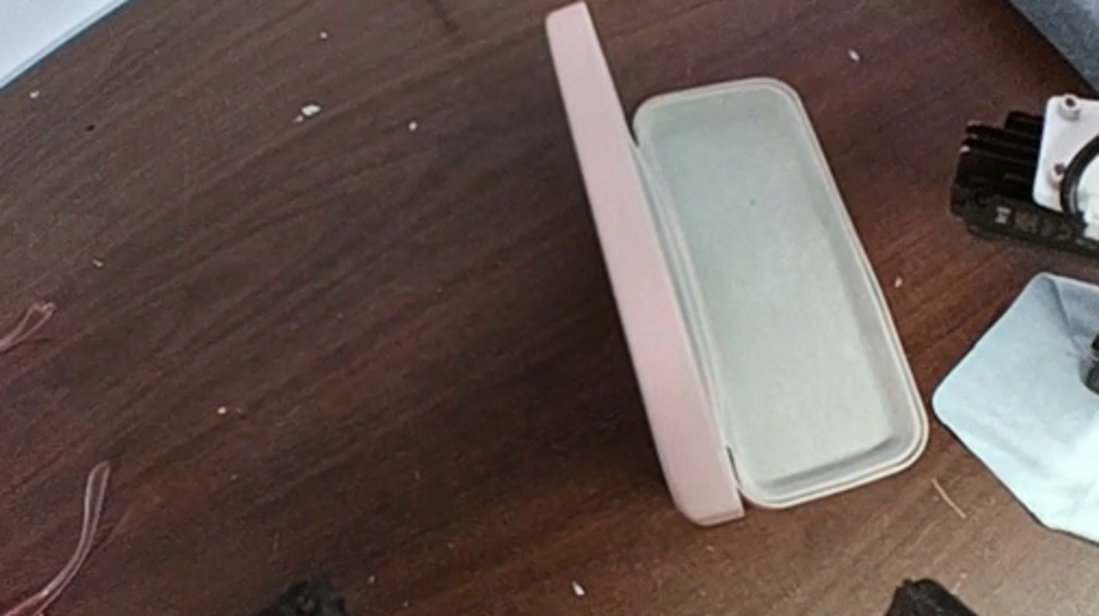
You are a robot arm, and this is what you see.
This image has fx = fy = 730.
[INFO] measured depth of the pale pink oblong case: 7 inches
